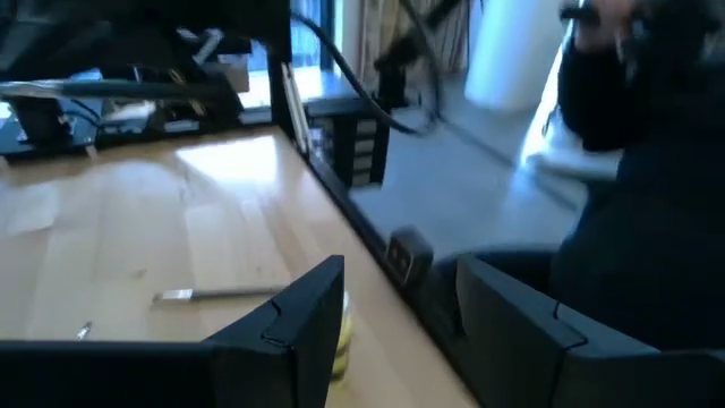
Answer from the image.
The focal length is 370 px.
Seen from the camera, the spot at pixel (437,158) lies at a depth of 96.6 in.
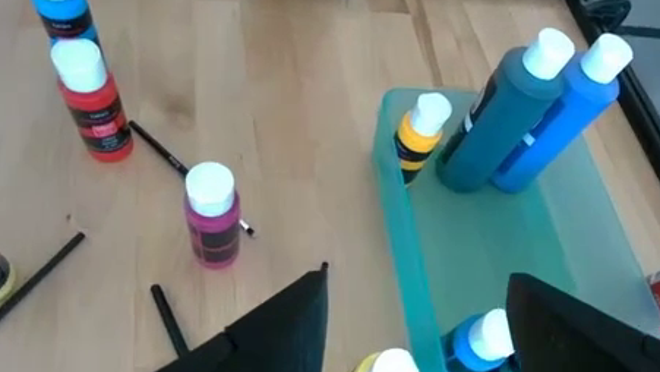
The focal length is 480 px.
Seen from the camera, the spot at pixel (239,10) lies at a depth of 19.7 in.
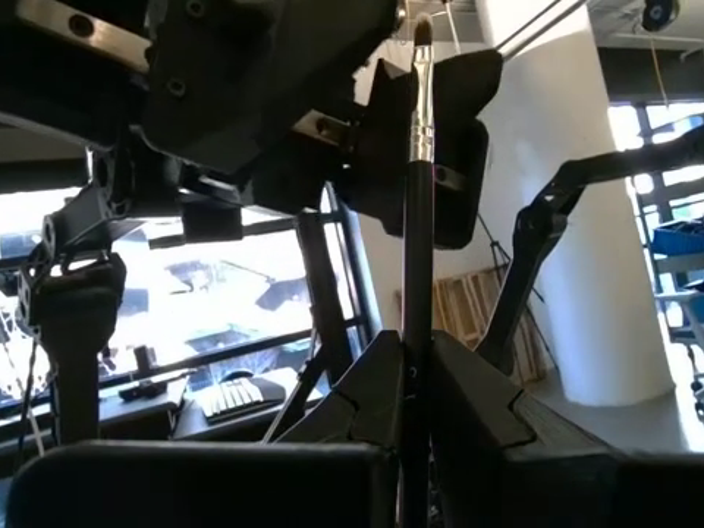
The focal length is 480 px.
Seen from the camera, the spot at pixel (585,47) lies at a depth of 124.8 in.
